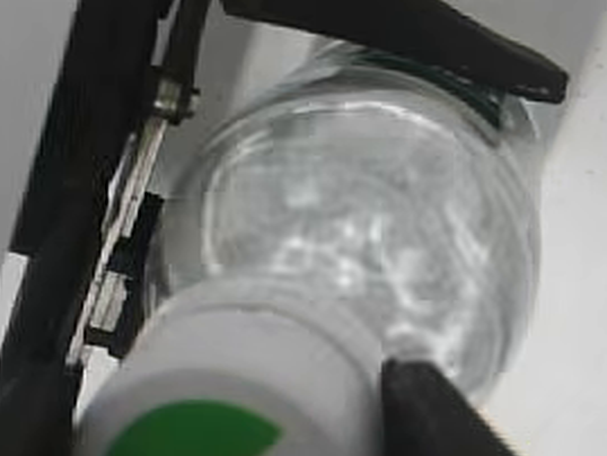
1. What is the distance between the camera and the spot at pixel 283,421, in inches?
approx. 4.0 in
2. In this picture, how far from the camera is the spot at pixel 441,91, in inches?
approx. 7.2 in
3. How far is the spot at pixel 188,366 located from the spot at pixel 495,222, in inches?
approx. 2.8 in
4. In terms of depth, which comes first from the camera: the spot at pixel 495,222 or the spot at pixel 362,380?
the spot at pixel 362,380
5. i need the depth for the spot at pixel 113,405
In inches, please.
approx. 4.1 in
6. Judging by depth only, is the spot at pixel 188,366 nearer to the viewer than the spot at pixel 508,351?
yes
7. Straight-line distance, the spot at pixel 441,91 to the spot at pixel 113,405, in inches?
approx. 3.8 in
